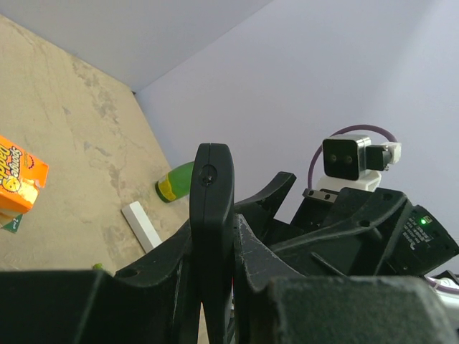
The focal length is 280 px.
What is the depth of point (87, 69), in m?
0.65
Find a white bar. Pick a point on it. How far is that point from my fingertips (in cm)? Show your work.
Where the fingertips would meet: pixel (218, 220), depth ≈ 14.8 cm
White bar: pixel (136, 216), depth ≈ 48.9 cm
Forward = object depth − fingertip depth = 48.9 − 14.8 = 34.1 cm
Right of the fingertips ≈ -16.3 cm
Down from the fingertips ≈ 5.0 cm
Total distance = √(forward² + right² + down²) = √(34.1² + (-16.3)² + 5.0²) = 38.1 cm
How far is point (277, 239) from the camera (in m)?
0.27
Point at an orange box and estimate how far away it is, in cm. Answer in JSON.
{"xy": [23, 172], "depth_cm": 28.5}
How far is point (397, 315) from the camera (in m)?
0.03
